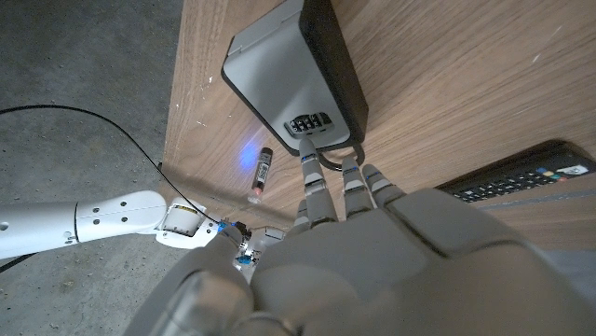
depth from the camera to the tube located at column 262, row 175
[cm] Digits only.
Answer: 29
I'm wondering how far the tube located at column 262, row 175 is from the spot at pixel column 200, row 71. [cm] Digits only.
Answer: 13
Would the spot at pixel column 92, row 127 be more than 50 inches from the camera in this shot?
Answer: no
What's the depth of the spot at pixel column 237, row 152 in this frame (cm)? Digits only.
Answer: 34
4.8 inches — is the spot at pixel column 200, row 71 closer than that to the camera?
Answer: no
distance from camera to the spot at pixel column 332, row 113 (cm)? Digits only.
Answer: 18
